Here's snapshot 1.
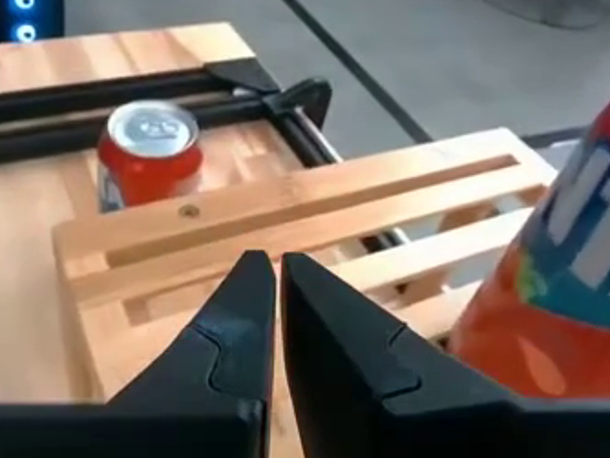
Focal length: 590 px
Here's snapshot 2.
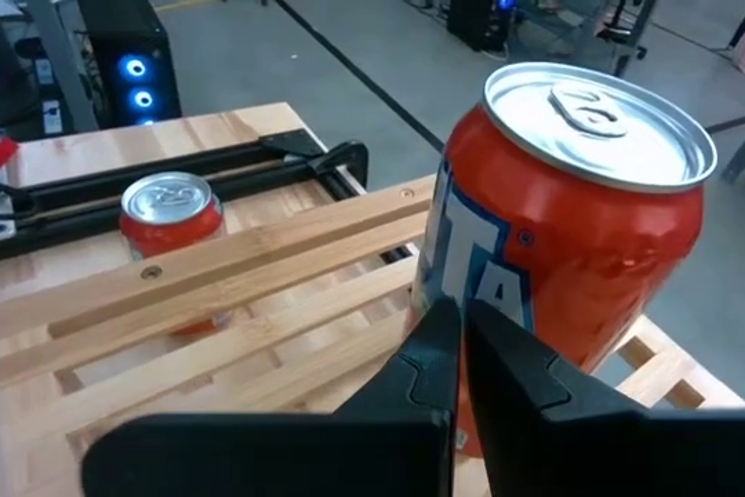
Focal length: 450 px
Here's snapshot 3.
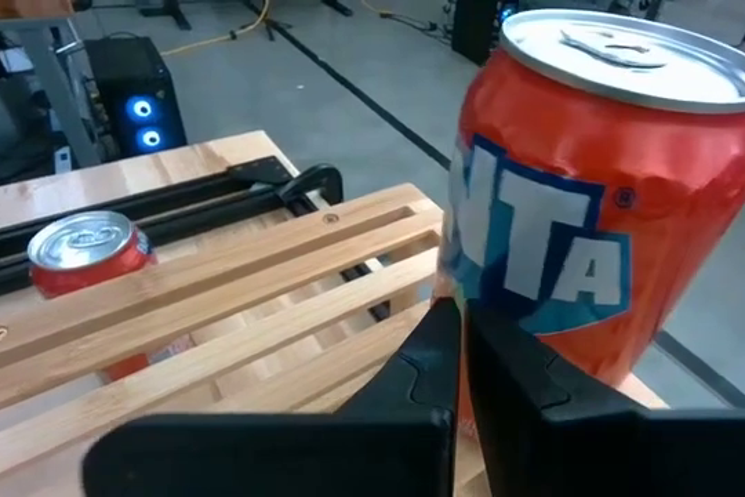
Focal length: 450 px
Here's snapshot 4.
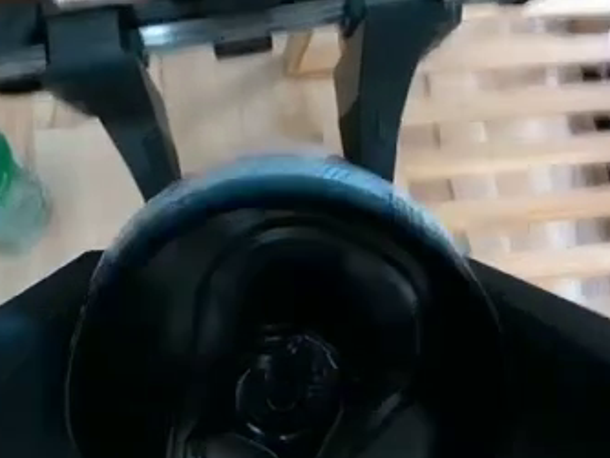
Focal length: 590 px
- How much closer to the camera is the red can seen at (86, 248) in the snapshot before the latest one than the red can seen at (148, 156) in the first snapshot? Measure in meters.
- 0.078 meters
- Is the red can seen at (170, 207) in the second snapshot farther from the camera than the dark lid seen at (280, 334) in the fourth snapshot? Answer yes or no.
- Yes
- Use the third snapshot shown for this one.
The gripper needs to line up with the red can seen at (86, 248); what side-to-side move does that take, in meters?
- 0.221 meters to the left
